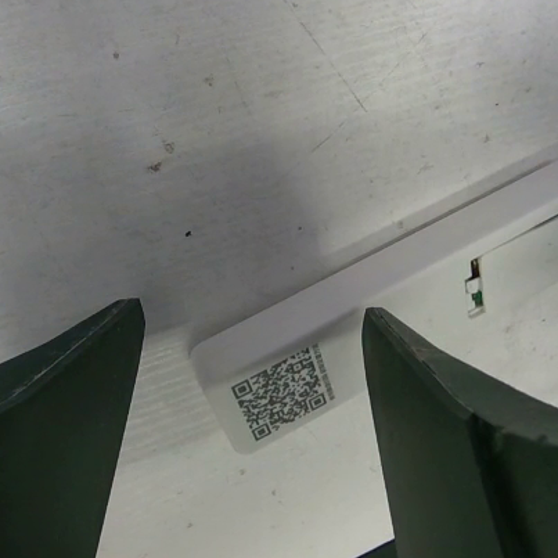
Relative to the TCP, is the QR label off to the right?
yes
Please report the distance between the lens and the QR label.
16.3 centimeters
